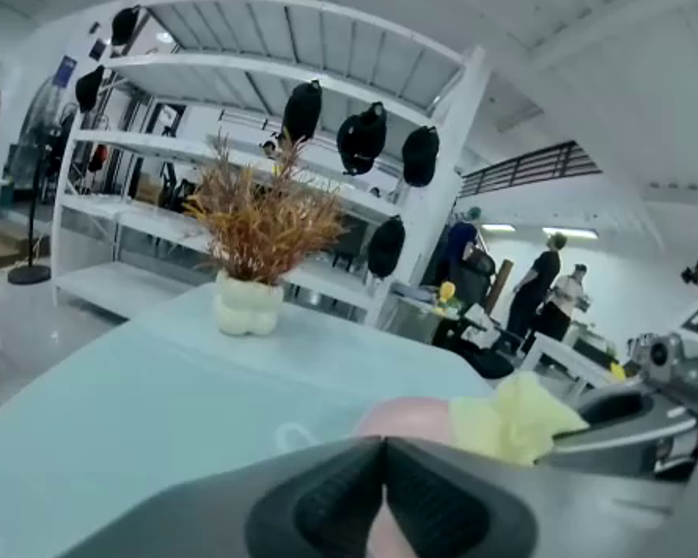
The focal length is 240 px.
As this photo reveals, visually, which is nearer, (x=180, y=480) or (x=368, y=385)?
(x=180, y=480)

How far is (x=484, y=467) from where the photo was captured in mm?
52

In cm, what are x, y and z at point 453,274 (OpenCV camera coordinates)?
(71.4, -4.7, 154.2)

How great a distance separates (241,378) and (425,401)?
0.218 metres

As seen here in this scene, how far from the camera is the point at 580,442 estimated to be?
0.078 meters

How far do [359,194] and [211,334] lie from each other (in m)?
0.810

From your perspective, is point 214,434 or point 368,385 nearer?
point 214,434

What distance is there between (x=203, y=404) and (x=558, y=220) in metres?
4.712

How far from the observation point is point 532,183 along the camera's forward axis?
10.754 ft

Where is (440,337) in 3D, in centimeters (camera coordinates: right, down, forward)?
(62.6, 38.8, 149.9)

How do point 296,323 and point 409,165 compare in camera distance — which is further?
point 409,165

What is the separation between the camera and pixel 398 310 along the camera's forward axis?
1.214 m

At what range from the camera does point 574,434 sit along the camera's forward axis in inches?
3.46

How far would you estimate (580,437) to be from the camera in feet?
0.267

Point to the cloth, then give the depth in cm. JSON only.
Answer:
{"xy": [516, 417], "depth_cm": 10.2}

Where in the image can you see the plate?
[403, 554]

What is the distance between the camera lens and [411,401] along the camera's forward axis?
0.243m

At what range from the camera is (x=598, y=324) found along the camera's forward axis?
234.7 centimetres

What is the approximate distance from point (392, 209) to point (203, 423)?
0.955m
